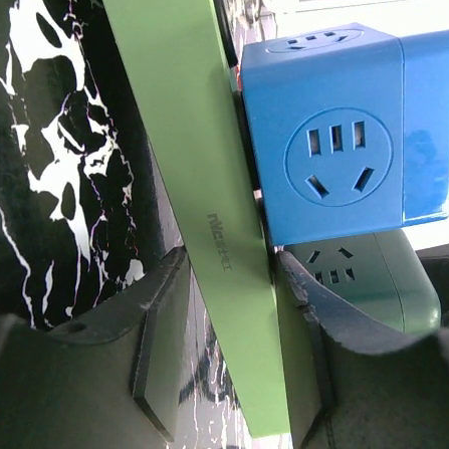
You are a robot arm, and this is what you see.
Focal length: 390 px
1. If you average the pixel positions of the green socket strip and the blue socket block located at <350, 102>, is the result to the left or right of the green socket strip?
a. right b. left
a
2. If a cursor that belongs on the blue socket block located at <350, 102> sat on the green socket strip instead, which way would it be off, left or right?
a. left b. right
a
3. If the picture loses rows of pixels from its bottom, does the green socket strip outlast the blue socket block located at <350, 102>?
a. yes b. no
a
